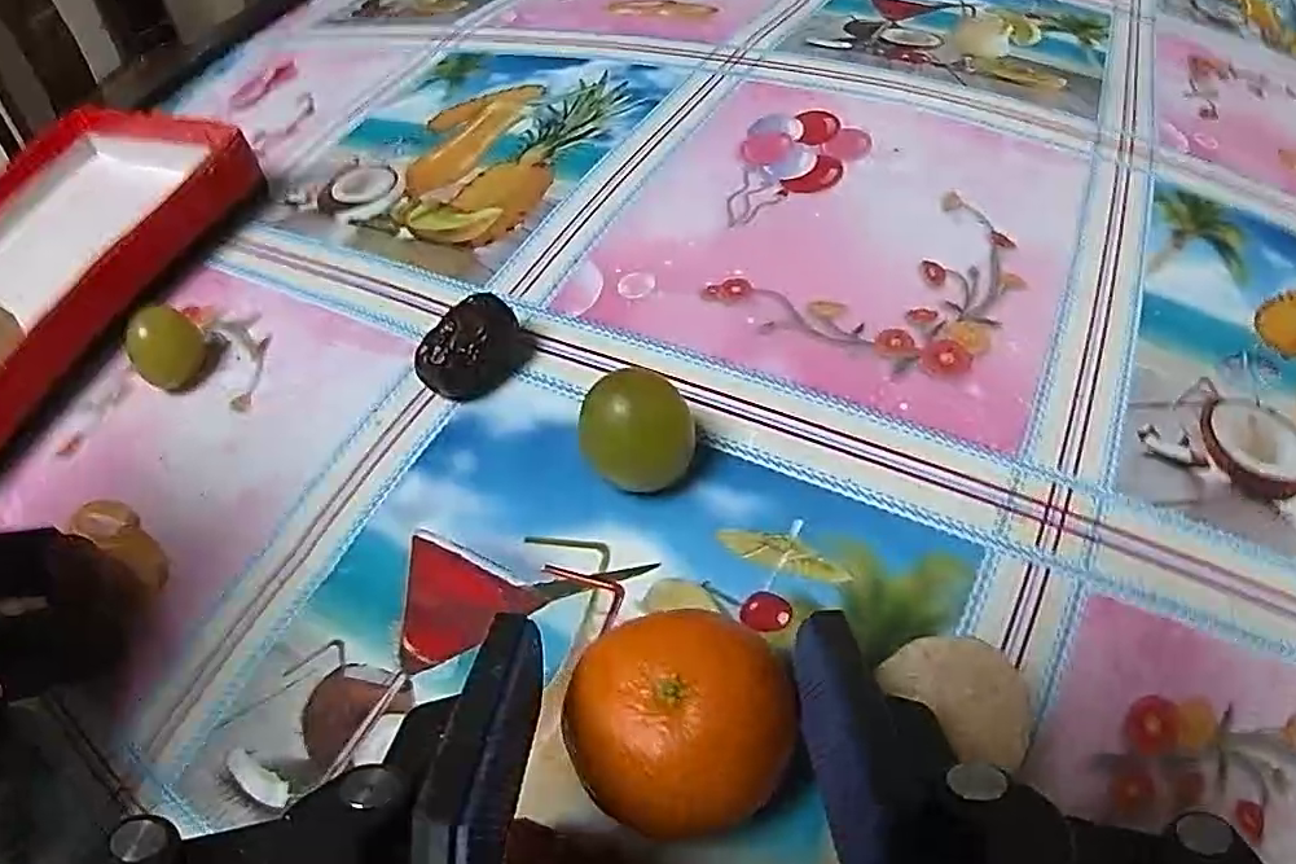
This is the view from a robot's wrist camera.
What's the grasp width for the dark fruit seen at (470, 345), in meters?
0.028 meters
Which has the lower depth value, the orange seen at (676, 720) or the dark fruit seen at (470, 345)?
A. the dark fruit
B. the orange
B
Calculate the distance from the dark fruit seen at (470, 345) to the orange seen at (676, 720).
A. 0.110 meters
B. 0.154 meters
A
